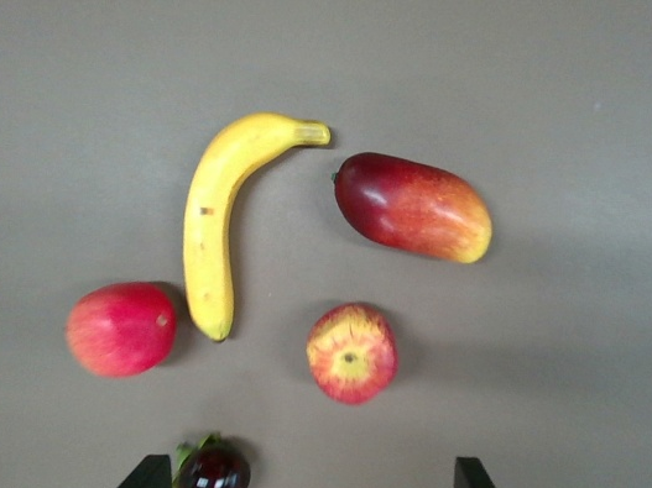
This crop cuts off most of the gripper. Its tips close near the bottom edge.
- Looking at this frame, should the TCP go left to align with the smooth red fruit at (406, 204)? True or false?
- false
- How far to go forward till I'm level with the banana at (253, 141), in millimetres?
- Still 203 millimetres.
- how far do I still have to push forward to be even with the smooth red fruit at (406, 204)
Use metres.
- 0.175 metres forward.
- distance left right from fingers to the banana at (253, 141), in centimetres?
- 5.6 centimetres to the left, approximately.
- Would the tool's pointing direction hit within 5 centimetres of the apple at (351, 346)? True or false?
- true
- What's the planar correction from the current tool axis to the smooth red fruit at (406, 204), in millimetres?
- It's 53 millimetres to the right and 114 millimetres up.
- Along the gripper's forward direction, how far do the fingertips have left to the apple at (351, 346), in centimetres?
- Approx. 18.0 centimetres.
